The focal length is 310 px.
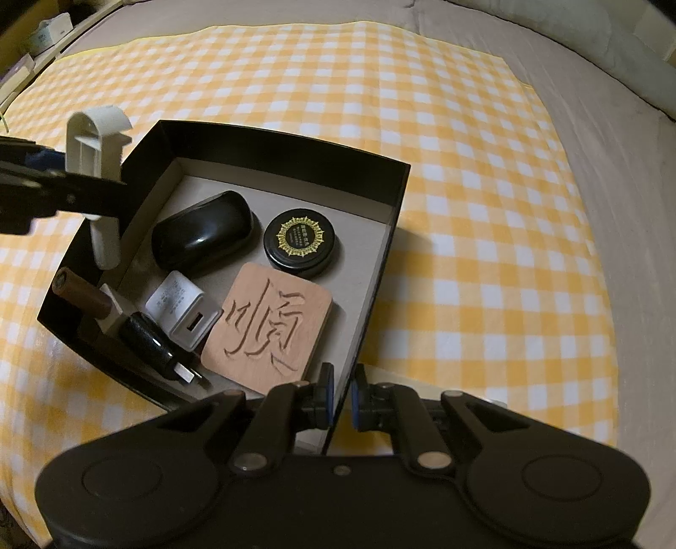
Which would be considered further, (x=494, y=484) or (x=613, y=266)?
(x=613, y=266)

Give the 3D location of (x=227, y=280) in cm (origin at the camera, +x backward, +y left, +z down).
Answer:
(-21.0, 8.4, -0.9)

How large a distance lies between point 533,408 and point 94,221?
0.318 meters

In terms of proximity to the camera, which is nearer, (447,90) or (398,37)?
(447,90)

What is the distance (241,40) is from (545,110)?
0.471 meters

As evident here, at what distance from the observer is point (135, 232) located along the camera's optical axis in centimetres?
20.4

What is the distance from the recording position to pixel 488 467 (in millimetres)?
47

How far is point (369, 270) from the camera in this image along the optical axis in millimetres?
221

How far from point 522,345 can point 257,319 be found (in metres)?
0.191

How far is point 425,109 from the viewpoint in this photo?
294 mm

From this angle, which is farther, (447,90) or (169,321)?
(447,90)

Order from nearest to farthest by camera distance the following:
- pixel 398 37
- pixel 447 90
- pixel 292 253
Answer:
1. pixel 292 253
2. pixel 447 90
3. pixel 398 37

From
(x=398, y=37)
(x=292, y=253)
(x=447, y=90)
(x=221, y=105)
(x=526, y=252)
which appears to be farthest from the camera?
(x=398, y=37)

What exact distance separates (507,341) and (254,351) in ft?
0.580

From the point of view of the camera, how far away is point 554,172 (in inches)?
11.36

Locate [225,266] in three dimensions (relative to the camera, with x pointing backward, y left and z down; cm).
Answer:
(-21.3, 8.7, -1.9)

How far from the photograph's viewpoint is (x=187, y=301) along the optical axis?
16.6 centimetres

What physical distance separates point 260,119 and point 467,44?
41.4 cm

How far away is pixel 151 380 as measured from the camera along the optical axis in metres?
0.179

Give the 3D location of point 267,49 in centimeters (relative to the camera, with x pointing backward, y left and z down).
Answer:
(-33.2, 11.2, -34.1)

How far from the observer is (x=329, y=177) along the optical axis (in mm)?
207

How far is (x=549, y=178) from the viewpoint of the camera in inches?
11.16

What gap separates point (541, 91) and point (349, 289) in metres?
0.481
